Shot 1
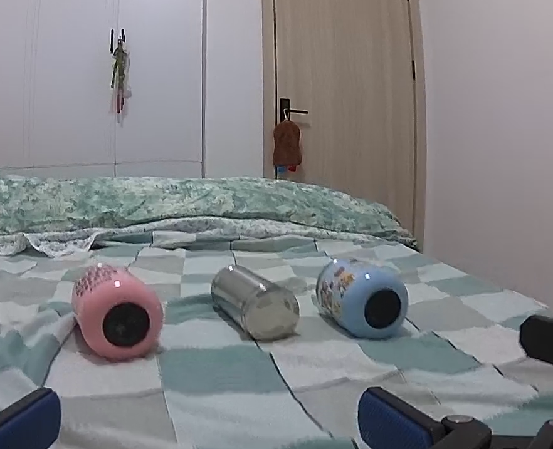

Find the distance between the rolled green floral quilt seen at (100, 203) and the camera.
112.8 cm

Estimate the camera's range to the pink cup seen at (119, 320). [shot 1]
41.2 cm

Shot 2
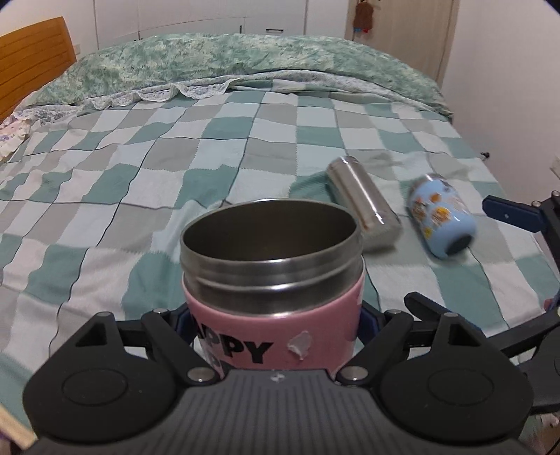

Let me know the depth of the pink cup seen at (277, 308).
8.7 cm

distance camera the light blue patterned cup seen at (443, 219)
30.0 cm

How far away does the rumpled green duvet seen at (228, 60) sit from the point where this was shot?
72.8 cm

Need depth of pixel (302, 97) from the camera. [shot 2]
69.7 cm

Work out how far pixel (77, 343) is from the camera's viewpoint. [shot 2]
6.5 cm

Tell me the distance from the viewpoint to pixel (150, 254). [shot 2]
29.1 cm

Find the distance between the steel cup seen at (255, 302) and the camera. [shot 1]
49.5 cm

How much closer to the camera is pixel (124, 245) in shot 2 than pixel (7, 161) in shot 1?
179.6 cm

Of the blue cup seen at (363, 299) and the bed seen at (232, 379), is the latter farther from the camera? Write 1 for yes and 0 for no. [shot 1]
0

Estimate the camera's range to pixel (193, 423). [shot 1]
30.0 cm

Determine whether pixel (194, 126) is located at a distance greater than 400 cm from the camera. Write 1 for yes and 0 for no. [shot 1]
0

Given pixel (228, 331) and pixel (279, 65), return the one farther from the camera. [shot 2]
Pixel (279, 65)

